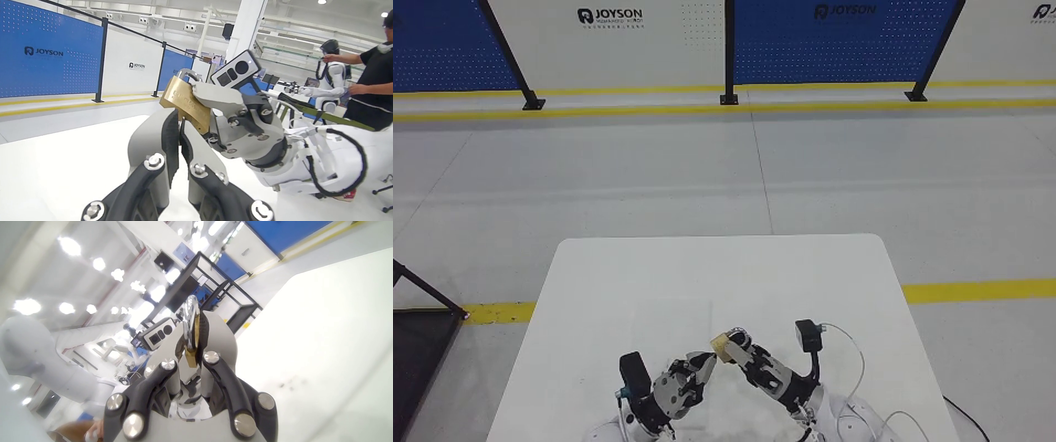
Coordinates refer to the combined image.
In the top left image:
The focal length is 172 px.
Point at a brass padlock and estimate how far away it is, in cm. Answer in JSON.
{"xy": [184, 102], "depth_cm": 12.9}
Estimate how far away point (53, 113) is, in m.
1.82
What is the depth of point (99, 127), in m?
0.57
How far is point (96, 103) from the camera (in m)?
2.42
